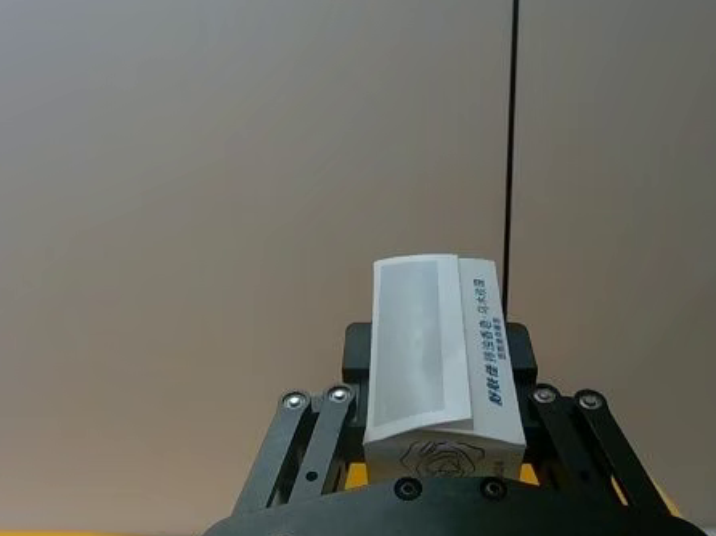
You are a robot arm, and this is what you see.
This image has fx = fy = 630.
- estimated 3D distance, point x=223, y=84 to the carton at pixel x=439, y=369 (m): 0.307
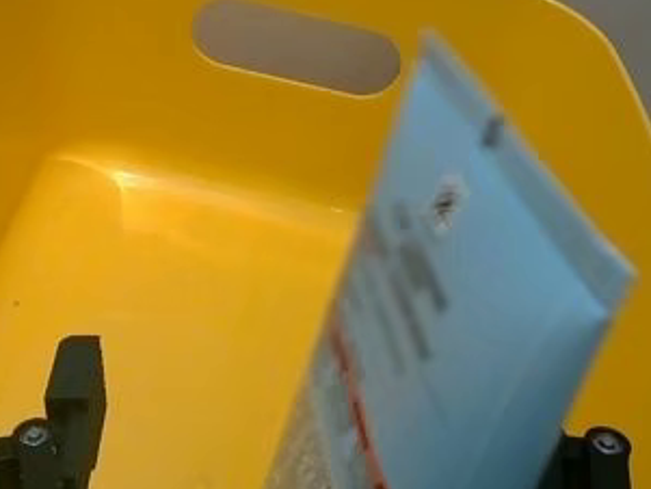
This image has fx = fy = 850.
- estimated 3D distance, point x=102, y=98 to point x=606, y=397 (m): 0.214
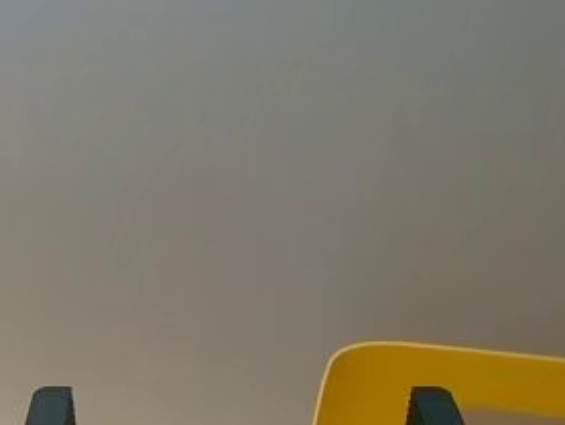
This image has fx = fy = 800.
- estimated 3D distance, point x=297, y=289 to point x=257, y=243 (m): 0.032
